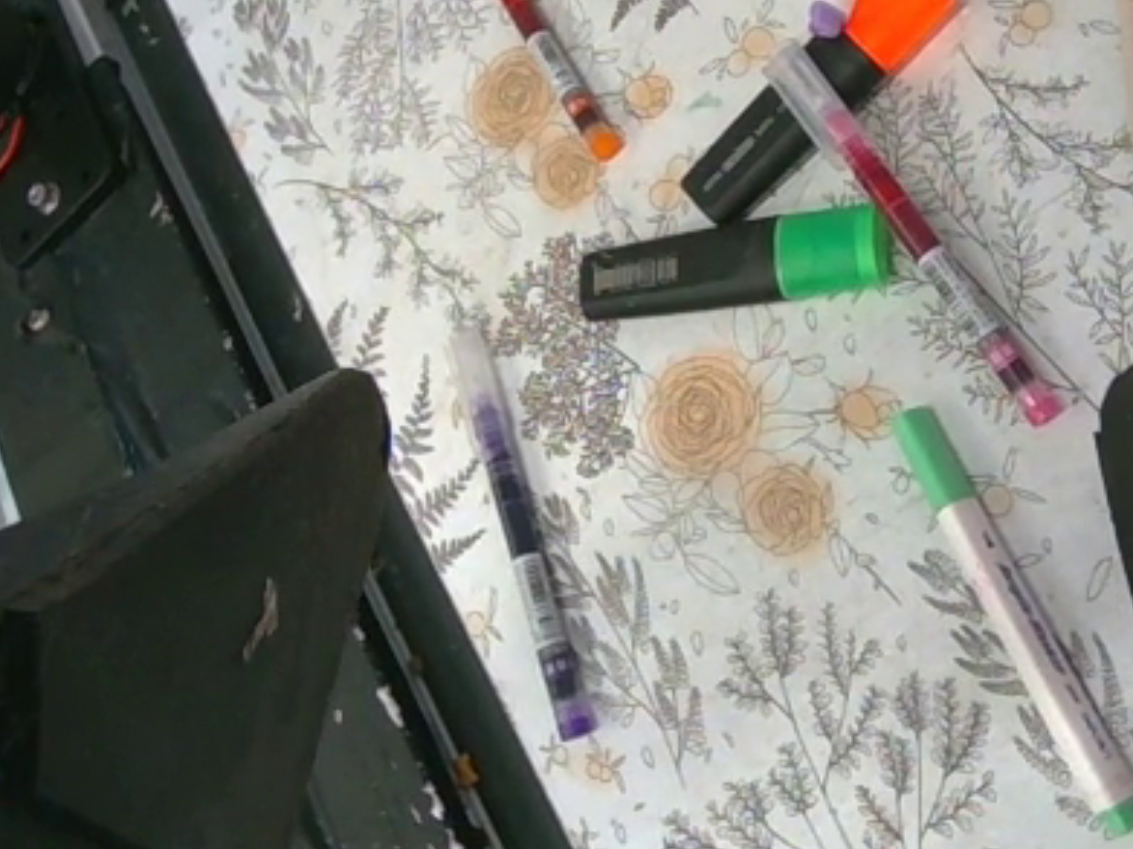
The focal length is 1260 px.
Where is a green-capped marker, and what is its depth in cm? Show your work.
Pixel: (1082, 734)
Opposite edges: (909, 409), (1131, 829)
Size in pixels = √((1131 - 909)² + (829 - 409)²) = 475 px
Actual size ≈ 12.2 cm
Depth = focal length × actual size / size in pixels = 1260 × 12.2 / 475 = 32.4 cm
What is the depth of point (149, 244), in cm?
52.2
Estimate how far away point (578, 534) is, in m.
0.407
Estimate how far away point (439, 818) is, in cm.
39.9
